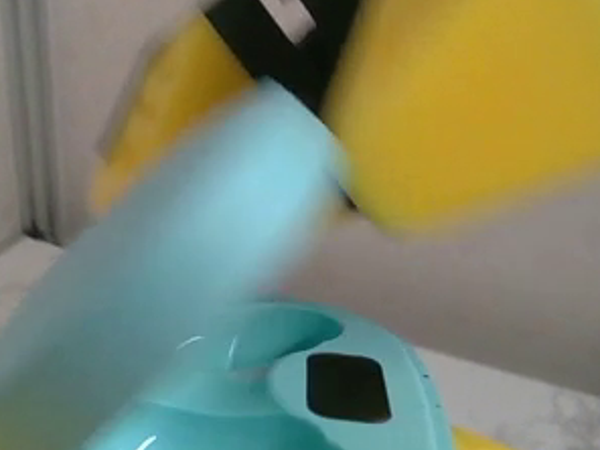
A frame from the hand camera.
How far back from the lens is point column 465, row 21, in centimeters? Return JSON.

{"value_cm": 8.4}

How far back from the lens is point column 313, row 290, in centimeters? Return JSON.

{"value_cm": 83.4}

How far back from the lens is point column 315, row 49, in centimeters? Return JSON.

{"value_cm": 18.3}

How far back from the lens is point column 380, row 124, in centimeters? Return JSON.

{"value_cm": 8.8}

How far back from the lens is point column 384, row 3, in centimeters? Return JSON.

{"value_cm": 9.8}

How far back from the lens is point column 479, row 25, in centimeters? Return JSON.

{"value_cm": 8.4}

